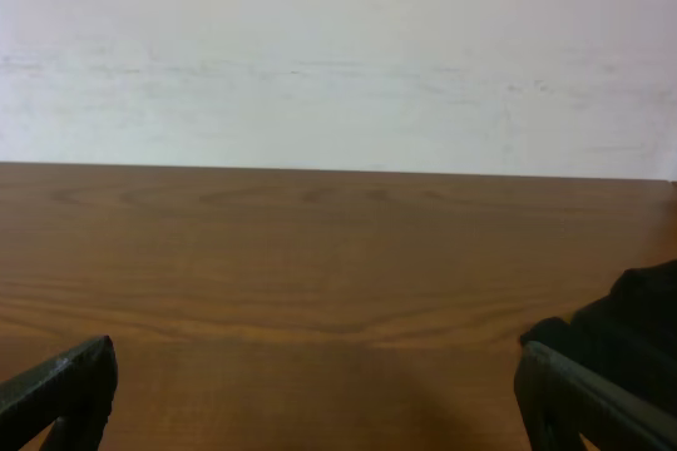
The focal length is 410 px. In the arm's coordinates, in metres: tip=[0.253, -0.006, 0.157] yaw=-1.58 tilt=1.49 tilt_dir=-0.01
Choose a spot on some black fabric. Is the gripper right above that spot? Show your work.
Black fabric: at (641, 336)
Spot straight below the gripper: below the picture
Error right in the picture ≈ 0.260 m
Error up in the picture ≈ 0.180 m
Picture right, in the arm's axes = (cos(yaw), sin(yaw)) = (cos(-1.58), sin(-1.58)) = (-0.009, -1.000)
Picture up, in the arm's axes = (-sin(yaw), cos(yaw)) = (1.000, -0.009)
Move = error right × picture right + error up × picture up = 0.260 × (-0.009, -1.000) + 0.180 × (1.000, -0.009) = (0.178, -0.262) m
Goal = tip + move = (0.253, -0.006) + (0.178, -0.262) = (0.431, -0.268) m
Distance to move = √(0.178² + (-0.262)²) = 0.317 m
Lined up (within 0.02 m)? 0.317 ≥ 0.02, so no
